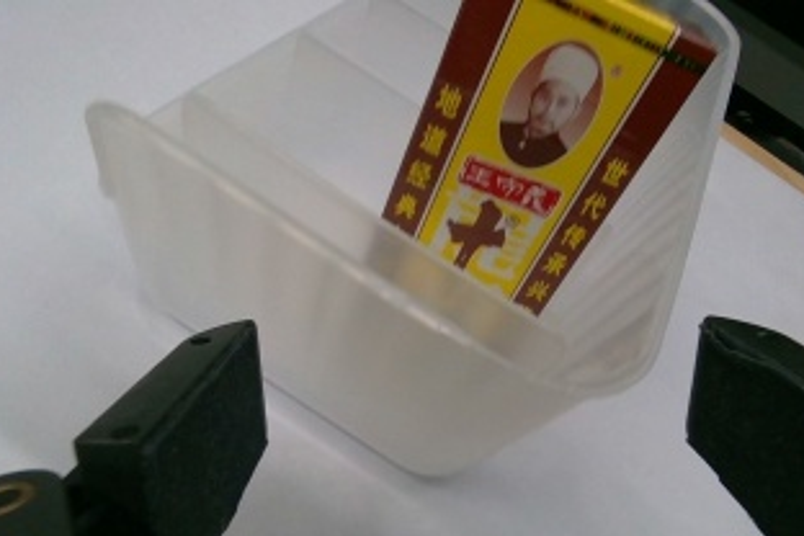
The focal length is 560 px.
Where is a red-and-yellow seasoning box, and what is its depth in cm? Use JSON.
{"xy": [568, 73], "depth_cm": 13.3}
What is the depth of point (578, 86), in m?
0.135
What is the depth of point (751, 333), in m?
0.087
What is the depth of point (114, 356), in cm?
17.5
